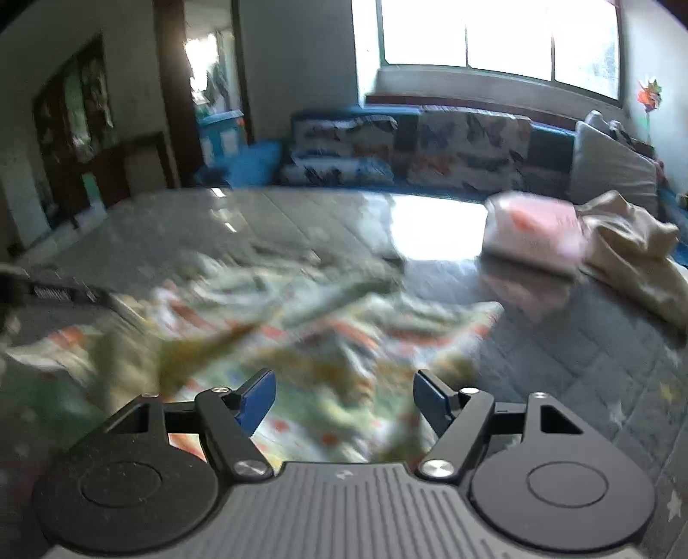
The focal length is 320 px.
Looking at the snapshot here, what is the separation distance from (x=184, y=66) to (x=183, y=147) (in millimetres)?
766

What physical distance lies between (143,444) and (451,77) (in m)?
2.611

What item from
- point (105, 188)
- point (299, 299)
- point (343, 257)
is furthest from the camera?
point (105, 188)

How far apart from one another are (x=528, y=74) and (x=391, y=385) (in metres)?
2.771

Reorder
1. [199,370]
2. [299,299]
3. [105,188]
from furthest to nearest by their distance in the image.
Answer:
[105,188]
[299,299]
[199,370]

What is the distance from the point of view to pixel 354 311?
0.863ft

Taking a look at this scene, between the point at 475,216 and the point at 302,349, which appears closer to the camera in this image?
the point at 302,349

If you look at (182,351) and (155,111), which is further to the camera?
(155,111)

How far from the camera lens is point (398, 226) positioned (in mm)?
397

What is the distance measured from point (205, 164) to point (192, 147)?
0.240 metres

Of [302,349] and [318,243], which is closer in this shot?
[302,349]

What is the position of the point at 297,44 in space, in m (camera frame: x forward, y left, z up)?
(1.548, 0.299, 1.616)

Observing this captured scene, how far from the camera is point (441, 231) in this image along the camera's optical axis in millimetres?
382

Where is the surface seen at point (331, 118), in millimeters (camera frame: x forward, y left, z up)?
(1711, 78, 1082)

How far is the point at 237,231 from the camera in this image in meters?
0.422

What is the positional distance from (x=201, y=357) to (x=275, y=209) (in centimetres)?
30.5

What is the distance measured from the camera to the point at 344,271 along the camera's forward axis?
32.0 centimetres

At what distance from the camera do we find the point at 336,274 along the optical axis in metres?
0.317

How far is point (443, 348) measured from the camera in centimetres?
21.8

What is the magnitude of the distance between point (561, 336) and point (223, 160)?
163.8 centimetres

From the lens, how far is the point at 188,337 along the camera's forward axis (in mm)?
251

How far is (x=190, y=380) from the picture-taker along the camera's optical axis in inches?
8.52

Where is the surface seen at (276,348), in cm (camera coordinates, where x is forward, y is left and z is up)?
(23.5, 5.1, -3.8)
